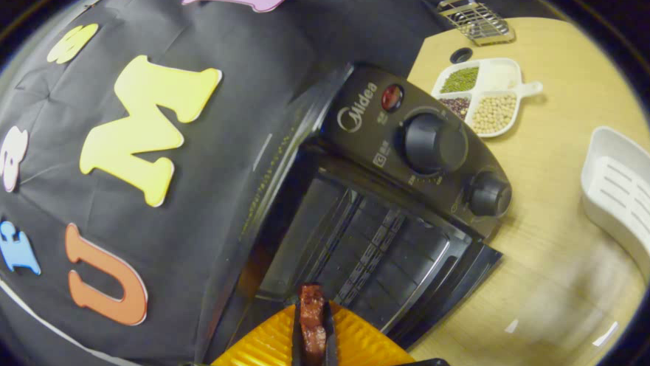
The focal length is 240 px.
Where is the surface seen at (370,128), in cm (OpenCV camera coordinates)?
(2.1, -2.9, 10.6)

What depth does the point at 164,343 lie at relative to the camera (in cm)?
39.3

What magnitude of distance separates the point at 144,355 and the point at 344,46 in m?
1.191

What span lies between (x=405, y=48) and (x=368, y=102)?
0.667 meters

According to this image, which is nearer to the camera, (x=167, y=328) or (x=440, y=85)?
(x=440, y=85)

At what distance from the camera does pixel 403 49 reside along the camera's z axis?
565 millimetres

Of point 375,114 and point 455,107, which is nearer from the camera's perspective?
point 375,114

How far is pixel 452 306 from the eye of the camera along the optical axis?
15.3 cm

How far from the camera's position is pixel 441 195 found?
12.8cm

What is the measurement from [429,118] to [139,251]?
610 millimetres

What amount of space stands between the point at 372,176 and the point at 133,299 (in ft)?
2.216

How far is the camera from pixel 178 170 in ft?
1.454

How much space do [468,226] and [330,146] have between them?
0.120m

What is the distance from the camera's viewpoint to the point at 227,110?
1.520 feet

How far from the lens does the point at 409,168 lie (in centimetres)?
11.7

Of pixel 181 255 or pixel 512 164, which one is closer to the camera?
pixel 512 164

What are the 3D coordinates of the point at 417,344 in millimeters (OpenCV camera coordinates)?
(102, 188, 178)

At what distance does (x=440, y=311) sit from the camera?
0.157 meters

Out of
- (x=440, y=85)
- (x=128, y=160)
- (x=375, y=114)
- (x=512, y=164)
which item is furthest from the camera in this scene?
(x=128, y=160)

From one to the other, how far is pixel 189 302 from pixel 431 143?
2.021 ft

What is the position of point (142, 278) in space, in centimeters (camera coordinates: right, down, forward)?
(-44.9, 25.0, 40.3)

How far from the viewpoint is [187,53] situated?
1.366ft

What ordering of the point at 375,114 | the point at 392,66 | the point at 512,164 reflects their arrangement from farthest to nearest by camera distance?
the point at 392,66, the point at 512,164, the point at 375,114
